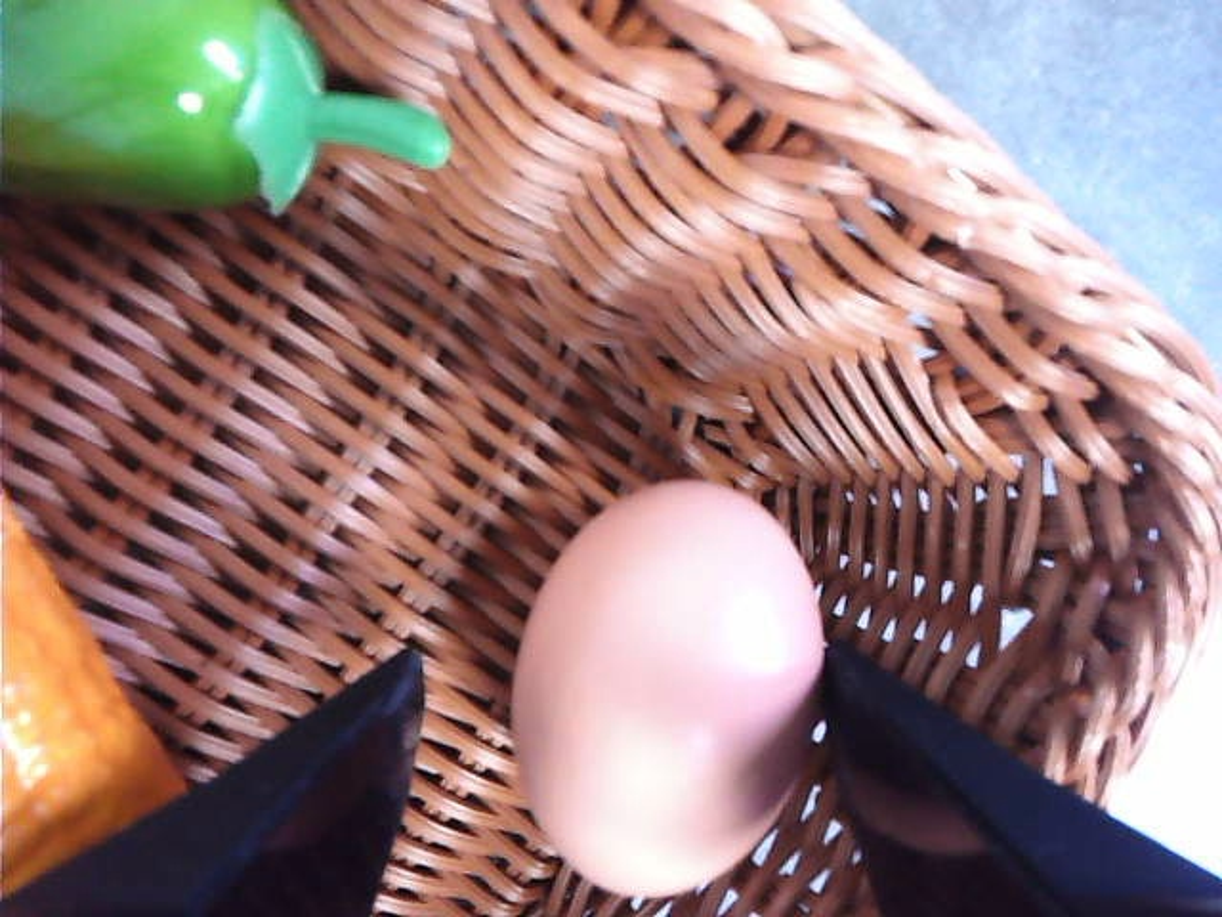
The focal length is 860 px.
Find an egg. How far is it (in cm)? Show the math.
Location: (669, 667)
Opposite edges: (515, 666), (812, 710)
Apparent span = sqrt((812 - 515)^2 + (710 - 666)^2) = 300 px
Physical span ≈ 4.1 cm
Distance from the camera = focal length * physical span / apparent span = 860 * 4.1 / 300 = 11.8 cm
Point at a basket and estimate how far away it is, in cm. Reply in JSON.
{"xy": [312, 440], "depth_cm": 13.6}
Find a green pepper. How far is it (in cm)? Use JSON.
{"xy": [142, 104], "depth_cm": 9.3}
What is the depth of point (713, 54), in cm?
8.8
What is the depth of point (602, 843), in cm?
11.1
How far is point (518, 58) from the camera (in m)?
0.100
